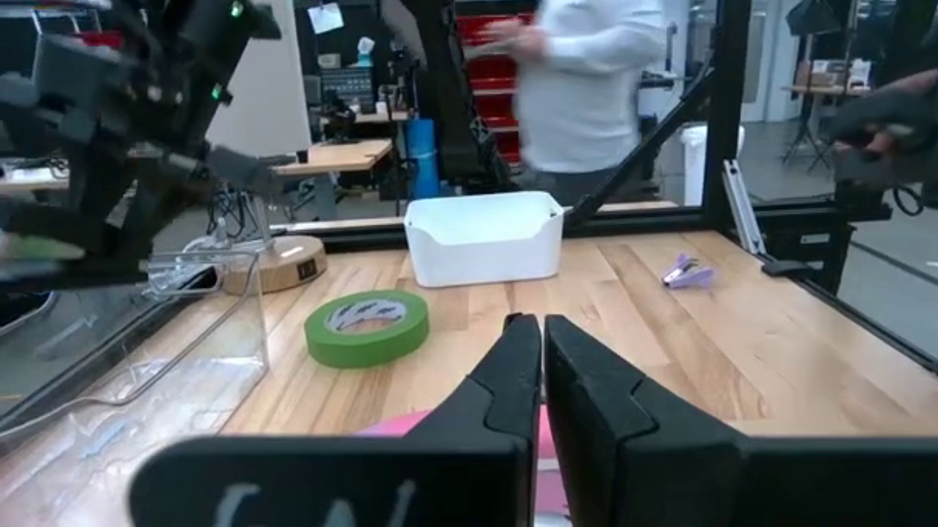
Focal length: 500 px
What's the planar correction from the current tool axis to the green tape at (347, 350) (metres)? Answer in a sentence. Correction is 0.146 m left and 0.179 m down.
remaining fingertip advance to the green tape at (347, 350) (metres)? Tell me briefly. About 0.296 m along the axis.
